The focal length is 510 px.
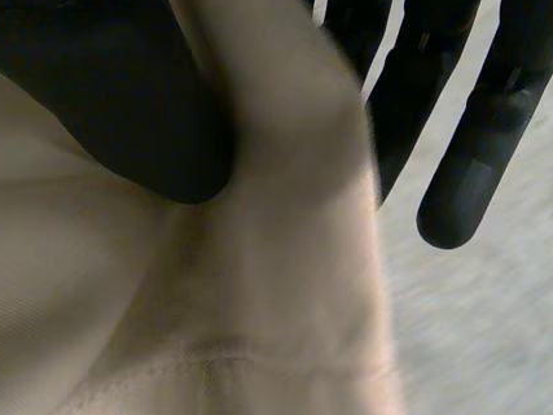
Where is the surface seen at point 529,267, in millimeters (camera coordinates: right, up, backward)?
(272, -65, -537)

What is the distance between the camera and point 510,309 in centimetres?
54.1

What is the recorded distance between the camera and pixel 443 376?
1.828ft

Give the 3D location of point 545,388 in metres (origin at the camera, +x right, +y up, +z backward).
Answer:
(0.291, -0.195, -0.530)

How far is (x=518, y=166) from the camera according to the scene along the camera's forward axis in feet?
1.778

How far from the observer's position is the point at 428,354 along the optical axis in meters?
0.562

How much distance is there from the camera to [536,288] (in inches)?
21.07

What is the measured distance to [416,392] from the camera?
56.4cm

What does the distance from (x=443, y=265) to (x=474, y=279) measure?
3.6 cm

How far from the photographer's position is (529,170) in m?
0.539

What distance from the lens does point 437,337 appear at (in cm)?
56.0

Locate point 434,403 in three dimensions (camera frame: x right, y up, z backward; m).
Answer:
(0.178, -0.221, -0.559)

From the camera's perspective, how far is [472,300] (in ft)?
1.808
